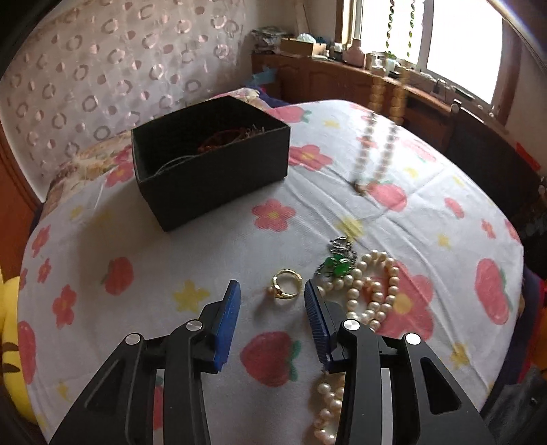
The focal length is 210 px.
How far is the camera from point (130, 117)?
1.319 meters

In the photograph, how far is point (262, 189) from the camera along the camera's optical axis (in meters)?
0.192

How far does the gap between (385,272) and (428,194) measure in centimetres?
13.8

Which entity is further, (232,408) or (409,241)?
(409,241)

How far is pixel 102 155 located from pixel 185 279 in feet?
3.672

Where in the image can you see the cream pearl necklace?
[371,291]

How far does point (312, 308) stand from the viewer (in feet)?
0.316

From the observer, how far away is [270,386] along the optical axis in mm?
97

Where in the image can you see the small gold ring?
[285, 289]

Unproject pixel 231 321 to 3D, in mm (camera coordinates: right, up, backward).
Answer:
(-19, -40, -88)

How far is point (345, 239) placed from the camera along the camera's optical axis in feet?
0.519

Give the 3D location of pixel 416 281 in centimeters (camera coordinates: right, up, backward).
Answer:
(11.3, -3.8, -13.5)

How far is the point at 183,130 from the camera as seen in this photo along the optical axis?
211mm

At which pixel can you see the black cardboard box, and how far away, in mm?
(212, 168), 145 mm

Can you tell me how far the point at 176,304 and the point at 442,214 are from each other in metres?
0.271

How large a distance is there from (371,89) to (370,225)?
132.7cm

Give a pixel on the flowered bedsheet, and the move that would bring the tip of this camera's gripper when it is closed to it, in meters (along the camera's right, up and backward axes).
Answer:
(205, 246), offset (-0.051, 0.024, -0.024)

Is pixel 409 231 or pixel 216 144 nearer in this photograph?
pixel 409 231

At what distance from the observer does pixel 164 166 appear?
0.594ft

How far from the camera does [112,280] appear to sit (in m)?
0.133

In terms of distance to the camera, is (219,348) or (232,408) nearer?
(219,348)
